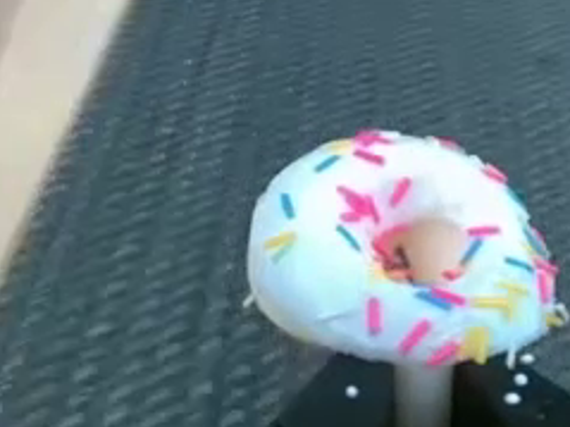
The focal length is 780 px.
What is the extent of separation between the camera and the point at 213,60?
0.752 feet

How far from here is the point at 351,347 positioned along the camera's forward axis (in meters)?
0.093

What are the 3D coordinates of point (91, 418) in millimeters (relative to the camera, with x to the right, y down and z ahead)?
(-35, 38, 144)

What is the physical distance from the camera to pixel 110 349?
155 mm

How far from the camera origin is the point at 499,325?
93 mm

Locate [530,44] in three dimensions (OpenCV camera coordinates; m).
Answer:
(0.086, -0.059, 0.265)

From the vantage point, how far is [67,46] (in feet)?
0.731

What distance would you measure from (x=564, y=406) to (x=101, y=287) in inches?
4.38

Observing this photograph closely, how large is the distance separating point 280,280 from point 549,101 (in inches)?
6.85

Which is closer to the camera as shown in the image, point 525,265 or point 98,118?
point 525,265

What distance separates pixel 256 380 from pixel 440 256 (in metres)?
0.066

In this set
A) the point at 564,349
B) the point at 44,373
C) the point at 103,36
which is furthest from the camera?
the point at 103,36

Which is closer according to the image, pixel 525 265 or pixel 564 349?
pixel 525 265

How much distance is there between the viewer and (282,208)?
0.101 metres

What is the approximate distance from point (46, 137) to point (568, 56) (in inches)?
6.93

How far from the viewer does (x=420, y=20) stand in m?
0.265

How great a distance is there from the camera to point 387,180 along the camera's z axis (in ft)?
0.354

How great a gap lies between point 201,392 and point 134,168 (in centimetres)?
6.5

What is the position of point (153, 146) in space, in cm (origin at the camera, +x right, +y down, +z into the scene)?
(-3.3, -1.7, 19.9)

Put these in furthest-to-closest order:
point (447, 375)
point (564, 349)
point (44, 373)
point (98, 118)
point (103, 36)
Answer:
point (103, 36), point (98, 118), point (564, 349), point (44, 373), point (447, 375)

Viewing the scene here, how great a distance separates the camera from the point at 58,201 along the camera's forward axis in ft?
0.594

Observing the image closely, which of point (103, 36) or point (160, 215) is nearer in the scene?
point (160, 215)

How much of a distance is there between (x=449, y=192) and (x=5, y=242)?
105 millimetres
